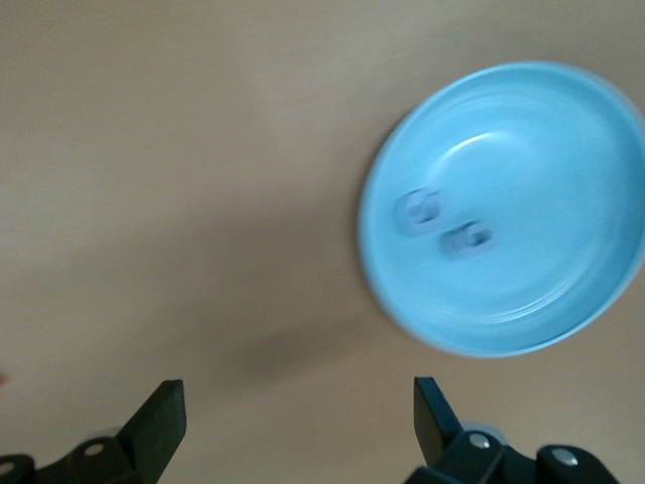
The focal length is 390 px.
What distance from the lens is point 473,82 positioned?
0.787 ft

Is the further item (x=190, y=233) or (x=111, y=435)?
(x=111, y=435)

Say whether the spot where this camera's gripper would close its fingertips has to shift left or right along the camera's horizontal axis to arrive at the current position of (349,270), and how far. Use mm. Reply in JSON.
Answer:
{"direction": "right", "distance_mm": 29}

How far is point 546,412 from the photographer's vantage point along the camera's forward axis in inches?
12.80

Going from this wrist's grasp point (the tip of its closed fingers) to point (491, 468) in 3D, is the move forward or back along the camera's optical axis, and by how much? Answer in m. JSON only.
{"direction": "back", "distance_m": 0.071}

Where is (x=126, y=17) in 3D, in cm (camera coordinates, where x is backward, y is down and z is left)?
(-24.4, -14.3, 12.5)

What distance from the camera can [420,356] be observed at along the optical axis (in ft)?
1.010

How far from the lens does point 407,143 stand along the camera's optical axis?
25.5cm

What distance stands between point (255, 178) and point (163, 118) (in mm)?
72

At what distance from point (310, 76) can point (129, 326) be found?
224mm

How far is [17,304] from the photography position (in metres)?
0.285

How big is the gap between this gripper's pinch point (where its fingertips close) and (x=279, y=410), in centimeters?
17.1

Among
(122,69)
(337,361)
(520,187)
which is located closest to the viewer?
(122,69)

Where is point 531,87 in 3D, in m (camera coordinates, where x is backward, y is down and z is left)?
(-0.249, -0.101, -0.133)

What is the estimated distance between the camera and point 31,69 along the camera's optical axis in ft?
0.815

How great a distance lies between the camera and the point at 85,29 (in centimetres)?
24.5

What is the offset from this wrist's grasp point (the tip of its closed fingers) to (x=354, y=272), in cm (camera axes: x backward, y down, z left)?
(-12.5, -3.8, -3.3)

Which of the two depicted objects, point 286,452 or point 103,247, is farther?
point 286,452

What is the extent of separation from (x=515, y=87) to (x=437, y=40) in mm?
59

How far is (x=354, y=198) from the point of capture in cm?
27.6

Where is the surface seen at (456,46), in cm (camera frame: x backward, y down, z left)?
(-25.5, -13.0, -8.7)

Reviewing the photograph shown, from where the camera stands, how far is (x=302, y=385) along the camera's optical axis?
0.310 meters

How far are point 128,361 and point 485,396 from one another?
0.286 metres

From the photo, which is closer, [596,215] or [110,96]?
[110,96]

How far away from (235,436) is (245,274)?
0.140 meters

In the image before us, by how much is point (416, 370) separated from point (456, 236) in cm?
11.3

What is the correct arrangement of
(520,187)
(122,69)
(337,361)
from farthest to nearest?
(337,361)
(520,187)
(122,69)
